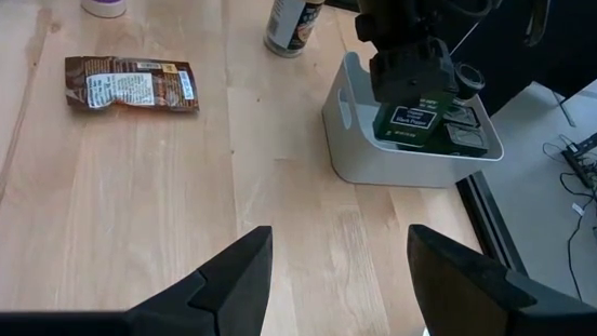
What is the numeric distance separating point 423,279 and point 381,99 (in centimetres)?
18.5

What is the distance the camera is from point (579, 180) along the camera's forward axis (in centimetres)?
213.1

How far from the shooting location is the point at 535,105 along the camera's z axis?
244.8 cm

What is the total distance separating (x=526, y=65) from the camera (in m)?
1.645

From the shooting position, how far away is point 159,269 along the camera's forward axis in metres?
0.295

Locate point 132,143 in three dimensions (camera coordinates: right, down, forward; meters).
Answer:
(-0.162, -0.024, 0.347)

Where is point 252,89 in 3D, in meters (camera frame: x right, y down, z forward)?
(-0.056, -0.097, 0.436)

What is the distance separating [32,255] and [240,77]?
281mm

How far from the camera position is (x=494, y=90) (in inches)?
70.01

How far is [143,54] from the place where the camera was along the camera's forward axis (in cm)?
40.8

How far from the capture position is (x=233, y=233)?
333mm

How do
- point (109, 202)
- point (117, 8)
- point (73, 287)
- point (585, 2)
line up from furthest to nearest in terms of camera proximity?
point (585, 2)
point (117, 8)
point (109, 202)
point (73, 287)

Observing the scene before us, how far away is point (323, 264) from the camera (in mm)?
347

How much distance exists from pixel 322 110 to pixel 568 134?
2700 mm

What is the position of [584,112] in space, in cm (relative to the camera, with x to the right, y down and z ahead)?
(221.5, -42.7, 263.8)

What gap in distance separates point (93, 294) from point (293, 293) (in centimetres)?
16.4

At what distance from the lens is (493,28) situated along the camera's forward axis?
4.779ft

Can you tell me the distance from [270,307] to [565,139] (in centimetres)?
276.1

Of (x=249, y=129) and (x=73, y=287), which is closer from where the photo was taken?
(x=73, y=287)

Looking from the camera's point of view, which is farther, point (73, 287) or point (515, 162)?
point (515, 162)

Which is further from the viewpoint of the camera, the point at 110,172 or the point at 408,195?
the point at 408,195

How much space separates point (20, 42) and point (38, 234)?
21.3 centimetres

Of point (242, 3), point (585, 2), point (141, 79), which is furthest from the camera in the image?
point (585, 2)
